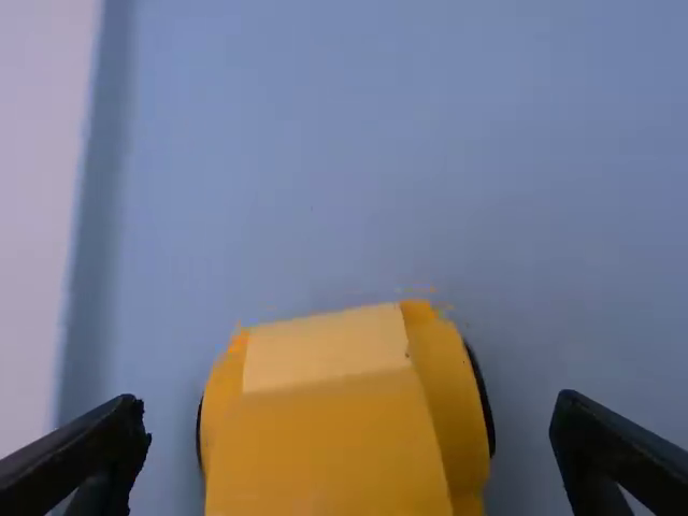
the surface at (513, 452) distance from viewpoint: 11 centimeters
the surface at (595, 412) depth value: 8 centimeters
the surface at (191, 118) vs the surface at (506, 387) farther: The surface at (191, 118)
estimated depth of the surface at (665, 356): 11 centimeters
